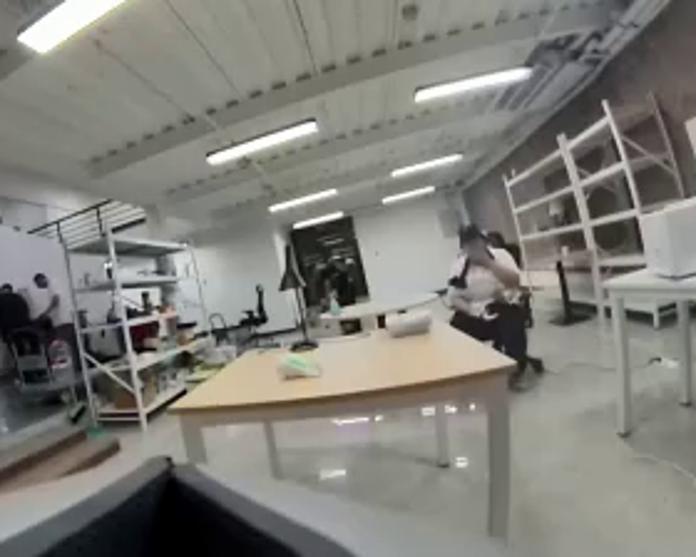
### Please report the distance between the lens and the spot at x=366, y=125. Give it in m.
Approximately 5.38 meters.

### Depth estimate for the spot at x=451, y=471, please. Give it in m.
It's roughly 2.05 meters from the lens.

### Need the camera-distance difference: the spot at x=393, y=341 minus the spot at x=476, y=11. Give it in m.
-1.43 meters.

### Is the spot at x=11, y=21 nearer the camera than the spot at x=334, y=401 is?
Nope.

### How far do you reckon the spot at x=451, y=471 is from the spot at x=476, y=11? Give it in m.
Roughly 3.55 meters.

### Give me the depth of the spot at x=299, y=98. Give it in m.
That's 3.54 meters.

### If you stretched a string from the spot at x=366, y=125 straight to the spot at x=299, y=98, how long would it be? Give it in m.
2.01 meters or so.

